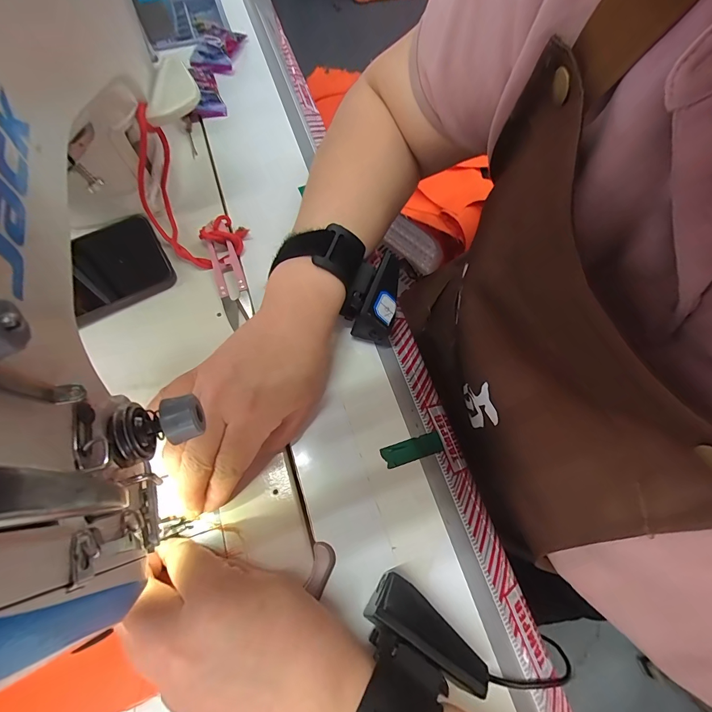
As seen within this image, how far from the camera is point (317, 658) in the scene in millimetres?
169

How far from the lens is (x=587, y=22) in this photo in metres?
0.148

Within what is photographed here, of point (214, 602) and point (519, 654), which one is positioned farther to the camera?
point (519, 654)

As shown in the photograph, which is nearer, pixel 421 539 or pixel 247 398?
pixel 247 398

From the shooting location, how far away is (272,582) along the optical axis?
19.1cm

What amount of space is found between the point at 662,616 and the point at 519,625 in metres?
0.092

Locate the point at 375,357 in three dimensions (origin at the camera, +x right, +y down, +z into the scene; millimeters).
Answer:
(16, 2, 281)

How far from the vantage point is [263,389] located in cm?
21.0

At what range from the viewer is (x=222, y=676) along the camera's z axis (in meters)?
0.160

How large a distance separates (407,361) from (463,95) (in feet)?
0.596

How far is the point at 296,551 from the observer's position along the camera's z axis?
0.774 ft

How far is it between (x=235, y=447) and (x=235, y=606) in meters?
0.080

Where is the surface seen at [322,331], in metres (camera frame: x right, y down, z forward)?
(-0.023, -0.017, 0.237)

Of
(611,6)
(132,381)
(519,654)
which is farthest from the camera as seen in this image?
(132,381)

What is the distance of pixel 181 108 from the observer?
0.799 ft

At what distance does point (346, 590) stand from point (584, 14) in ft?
1.052

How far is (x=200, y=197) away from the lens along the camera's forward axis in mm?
347

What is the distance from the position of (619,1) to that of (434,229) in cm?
42.9

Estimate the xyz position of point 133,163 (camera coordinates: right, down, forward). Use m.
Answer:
(-0.169, -0.145, 0.268)

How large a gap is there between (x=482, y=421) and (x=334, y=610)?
157 millimetres

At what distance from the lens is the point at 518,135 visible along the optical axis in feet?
0.688

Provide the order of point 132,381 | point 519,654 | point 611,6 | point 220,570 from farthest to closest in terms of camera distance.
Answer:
point 132,381, point 519,654, point 220,570, point 611,6

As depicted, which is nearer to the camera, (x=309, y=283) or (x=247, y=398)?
(x=247, y=398)
